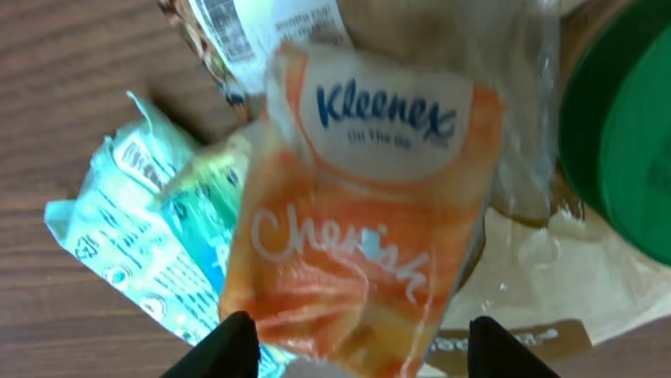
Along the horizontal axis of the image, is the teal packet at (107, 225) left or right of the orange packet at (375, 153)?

Left

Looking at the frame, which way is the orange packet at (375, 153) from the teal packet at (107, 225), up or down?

Up

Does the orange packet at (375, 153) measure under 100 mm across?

Yep

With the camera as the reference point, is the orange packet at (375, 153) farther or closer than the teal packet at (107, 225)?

Closer

